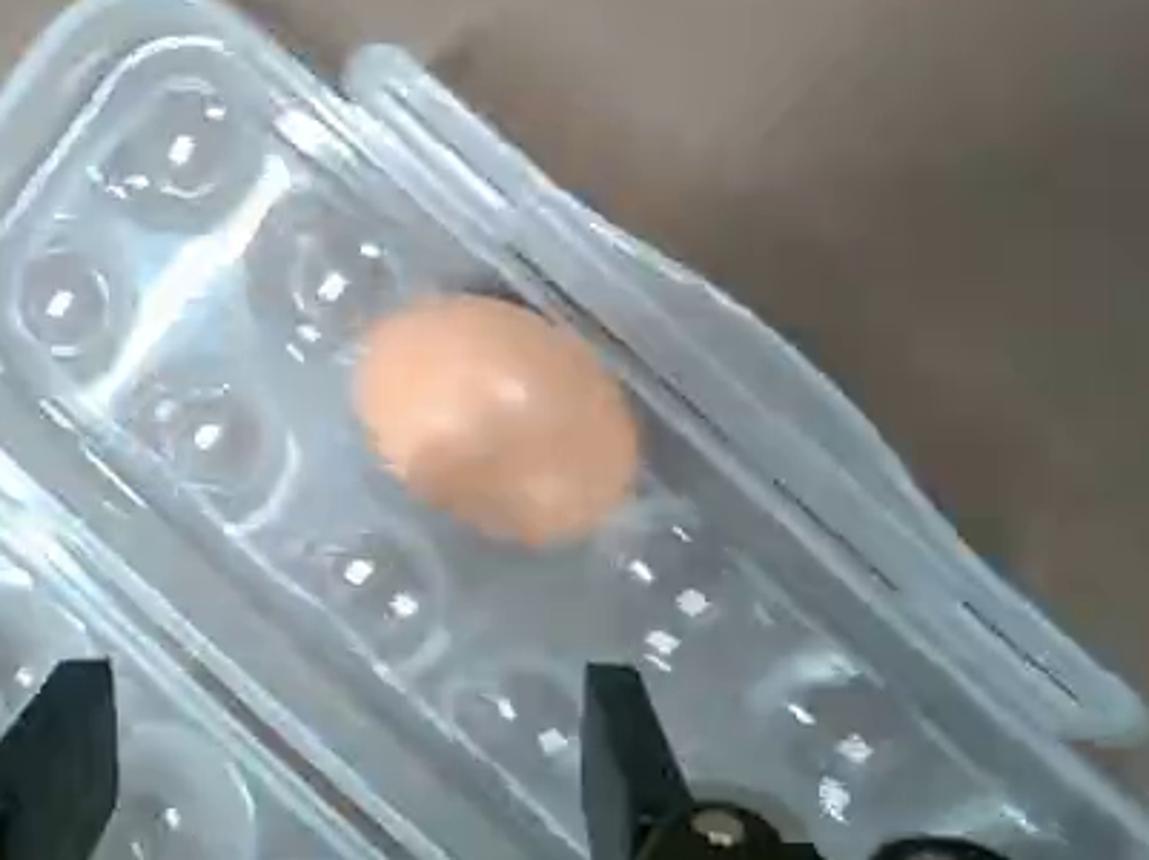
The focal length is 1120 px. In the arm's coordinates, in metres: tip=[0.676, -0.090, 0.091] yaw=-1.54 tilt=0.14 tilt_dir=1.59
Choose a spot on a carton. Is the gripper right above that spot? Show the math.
Carton: at (207, 500)
Going straight down, the gripper lands at: (439, 520)
Error right in the image ≈ -0.053 m
Error up in the image ≈ 0.003 m
Image right, in the arm's axes = (cos(yaw), sin(yaw)) = (cos(-1.54), sin(-1.54)) = (0.031, -1.000)
Image up, in the arm's axes = (-sin(yaw), cos(yaw)) = (1.000, 0.031)
Move = error right * image right + error up * image up = -0.053 * (0.031, -1.000) + 0.003 * (1.000, 0.031) = (0.001, 0.053) m
New position = tip + move = (0.676, -0.090) + (0.001, 0.053) = (0.677, -0.037) m
Distance to move = sqrt(0.001^2 + 0.053^2) = 0.053 m
Lined up (within 0.02 m)? 0.053 >= 0.02, so no
